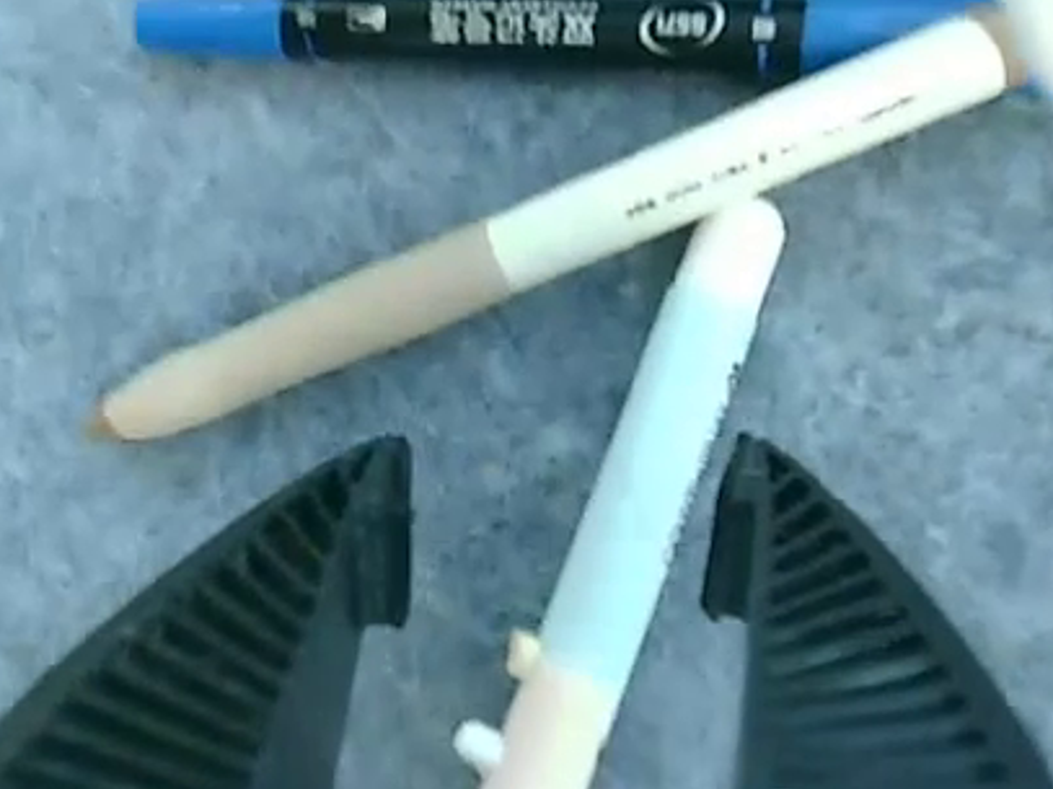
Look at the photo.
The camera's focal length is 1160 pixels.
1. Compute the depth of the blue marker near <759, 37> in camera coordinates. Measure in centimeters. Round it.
15cm
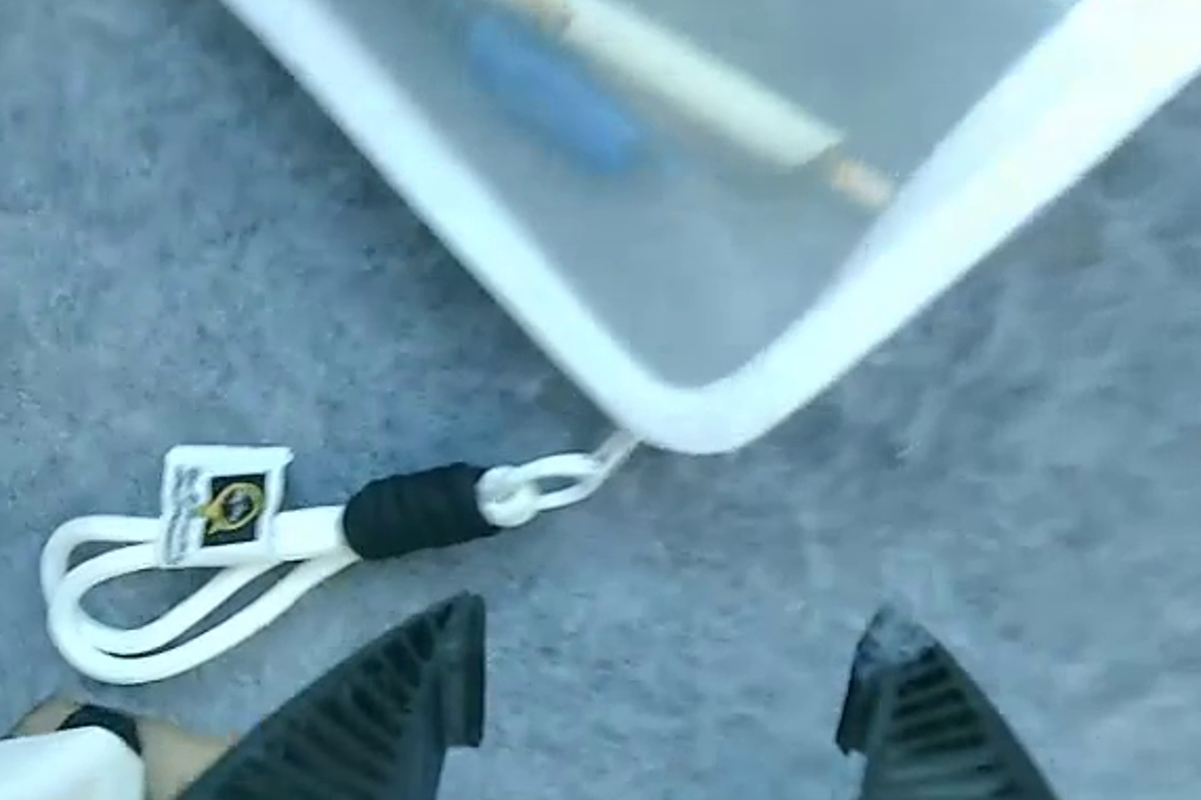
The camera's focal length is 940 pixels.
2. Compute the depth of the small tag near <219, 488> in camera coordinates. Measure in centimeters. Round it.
21cm
